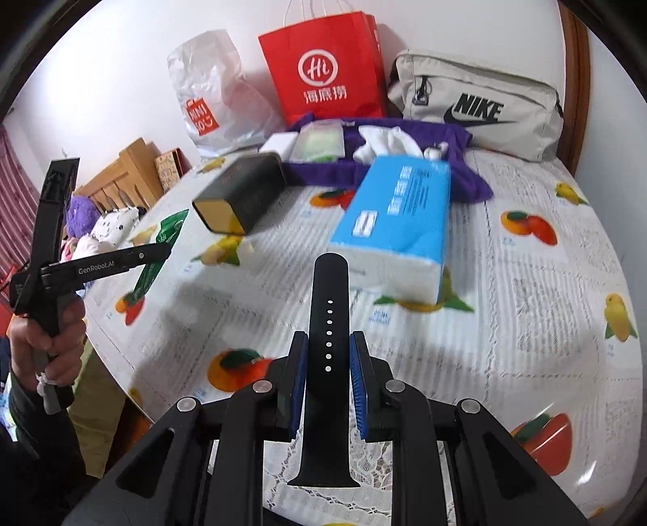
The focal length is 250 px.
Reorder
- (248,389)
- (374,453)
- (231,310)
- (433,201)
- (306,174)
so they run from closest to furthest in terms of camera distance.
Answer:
(248,389) → (374,453) → (433,201) → (231,310) → (306,174)

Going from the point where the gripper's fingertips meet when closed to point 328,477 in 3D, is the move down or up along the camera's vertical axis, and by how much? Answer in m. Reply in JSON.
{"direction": "down", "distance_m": 0.041}

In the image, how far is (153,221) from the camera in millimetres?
422

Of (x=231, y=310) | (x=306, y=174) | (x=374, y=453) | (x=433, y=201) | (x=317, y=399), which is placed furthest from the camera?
(x=306, y=174)

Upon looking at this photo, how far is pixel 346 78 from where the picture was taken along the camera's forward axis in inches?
15.11

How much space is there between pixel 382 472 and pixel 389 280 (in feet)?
0.477

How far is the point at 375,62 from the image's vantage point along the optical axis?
35.5cm

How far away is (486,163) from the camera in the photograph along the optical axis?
0.321 meters

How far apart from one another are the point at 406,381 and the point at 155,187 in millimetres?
1144

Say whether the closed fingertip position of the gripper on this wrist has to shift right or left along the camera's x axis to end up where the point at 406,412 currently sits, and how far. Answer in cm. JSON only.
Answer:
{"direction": "right", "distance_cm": 2.2}

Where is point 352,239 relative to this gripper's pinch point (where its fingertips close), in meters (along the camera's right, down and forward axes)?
(0.016, -0.063, 0.056)

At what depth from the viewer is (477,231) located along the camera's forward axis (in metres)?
0.236

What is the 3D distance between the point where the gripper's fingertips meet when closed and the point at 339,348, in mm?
15

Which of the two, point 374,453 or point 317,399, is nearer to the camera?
point 317,399

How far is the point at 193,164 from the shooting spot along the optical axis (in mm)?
813

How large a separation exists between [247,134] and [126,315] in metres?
0.456

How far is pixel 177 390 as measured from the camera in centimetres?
18.8

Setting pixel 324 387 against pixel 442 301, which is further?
pixel 442 301

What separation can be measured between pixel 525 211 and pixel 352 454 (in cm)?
33.2

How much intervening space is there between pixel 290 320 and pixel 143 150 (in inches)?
41.61

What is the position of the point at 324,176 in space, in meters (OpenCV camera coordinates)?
(-0.007, -0.138, 0.328)

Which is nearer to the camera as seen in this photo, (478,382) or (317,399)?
(317,399)

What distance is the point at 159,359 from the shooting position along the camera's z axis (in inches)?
8.42

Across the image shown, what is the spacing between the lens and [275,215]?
324mm

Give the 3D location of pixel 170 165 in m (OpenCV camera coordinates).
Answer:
(-0.639, -0.439, 0.780)

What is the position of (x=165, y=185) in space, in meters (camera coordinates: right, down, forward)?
(-0.704, -0.386, 0.849)

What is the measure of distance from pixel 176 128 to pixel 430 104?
34.11 inches
